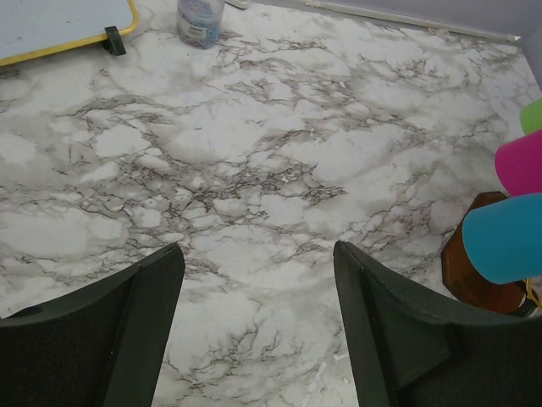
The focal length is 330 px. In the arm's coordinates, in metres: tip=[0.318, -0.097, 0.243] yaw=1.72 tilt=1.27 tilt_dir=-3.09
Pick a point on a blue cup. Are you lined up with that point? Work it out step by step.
Blue cup: at (501, 231)
Where the gripper would land if lowered vertically: (196, 302)
Offset right in the picture ≈ 0.263 m
Offset up in the picture ≈ 0.057 m
Picture right, in the arm's axes = (cos(yaw), sin(yaw)) = (cos(1.72), sin(1.72)) = (-0.149, 0.989)
Picture up, in the arm's axes = (-sin(yaw), cos(yaw)) = (-0.989, -0.149)
Move = offset right × picture right + offset up × picture up = 0.263 × (-0.149, 0.989) + 0.057 × (-0.989, -0.149) = (-0.096, 0.252) m
New position = tip + move = (0.318, -0.097) + (-0.096, 0.252) = (0.222, 0.155) m
Length of the move = √((-0.096)² + 0.252²) = 0.270 m
Lined up (within 0.02 m)? 0.270 ≥ 0.02, so no
